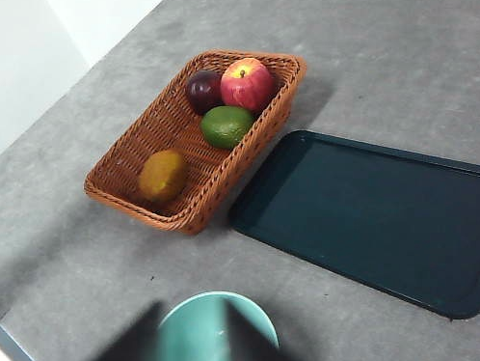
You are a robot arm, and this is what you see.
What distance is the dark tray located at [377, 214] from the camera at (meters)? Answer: roughly 0.444 meters
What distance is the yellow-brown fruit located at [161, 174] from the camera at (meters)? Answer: roughly 0.534 meters
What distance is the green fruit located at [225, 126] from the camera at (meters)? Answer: roughly 0.539 meters
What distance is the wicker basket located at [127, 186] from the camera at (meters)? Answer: roughly 0.607 meters
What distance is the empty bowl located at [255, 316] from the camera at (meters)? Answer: roughly 0.387 meters
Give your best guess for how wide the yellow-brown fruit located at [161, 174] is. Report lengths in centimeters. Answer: roughly 5.7 centimeters
